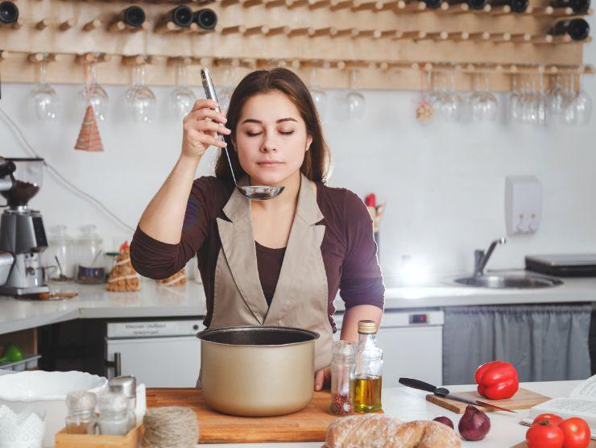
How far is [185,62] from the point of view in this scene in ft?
11.2

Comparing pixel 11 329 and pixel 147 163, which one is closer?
pixel 11 329

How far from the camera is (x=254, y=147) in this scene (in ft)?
6.08

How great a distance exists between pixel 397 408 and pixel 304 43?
7.76ft

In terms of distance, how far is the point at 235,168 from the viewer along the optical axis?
206 cm

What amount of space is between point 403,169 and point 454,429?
2.44 m

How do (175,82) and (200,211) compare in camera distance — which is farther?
(175,82)

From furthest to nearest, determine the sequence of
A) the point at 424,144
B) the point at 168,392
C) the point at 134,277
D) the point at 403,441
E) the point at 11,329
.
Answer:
the point at 424,144 → the point at 134,277 → the point at 11,329 → the point at 168,392 → the point at 403,441

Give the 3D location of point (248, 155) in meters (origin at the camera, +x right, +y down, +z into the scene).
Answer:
(-0.12, -0.16, 1.85)

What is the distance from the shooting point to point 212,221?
1966mm

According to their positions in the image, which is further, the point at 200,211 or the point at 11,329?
the point at 11,329

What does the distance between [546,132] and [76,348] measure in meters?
2.52

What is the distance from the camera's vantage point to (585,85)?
4.06 metres

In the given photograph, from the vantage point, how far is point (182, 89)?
337cm

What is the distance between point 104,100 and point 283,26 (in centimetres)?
83

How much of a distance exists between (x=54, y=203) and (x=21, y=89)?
0.52 meters

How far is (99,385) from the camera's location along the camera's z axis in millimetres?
1438

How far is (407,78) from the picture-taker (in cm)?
381

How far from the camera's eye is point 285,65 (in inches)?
143

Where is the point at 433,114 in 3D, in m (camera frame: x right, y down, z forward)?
(0.66, -0.53, 3.82)

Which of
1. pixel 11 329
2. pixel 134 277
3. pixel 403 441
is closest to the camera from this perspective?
pixel 403 441

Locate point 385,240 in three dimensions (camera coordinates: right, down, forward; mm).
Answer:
(430, 81, 3871)

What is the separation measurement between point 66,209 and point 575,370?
2.32 metres
